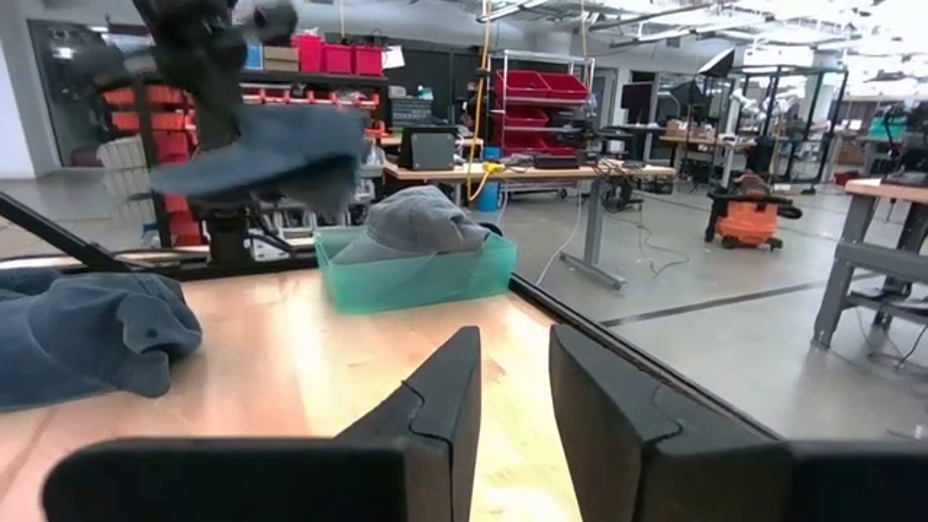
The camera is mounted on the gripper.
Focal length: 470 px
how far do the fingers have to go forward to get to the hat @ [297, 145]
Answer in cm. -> I'd say 28.7 centimetres.
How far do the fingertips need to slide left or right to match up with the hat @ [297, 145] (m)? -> Approximately 0.146 metres left.
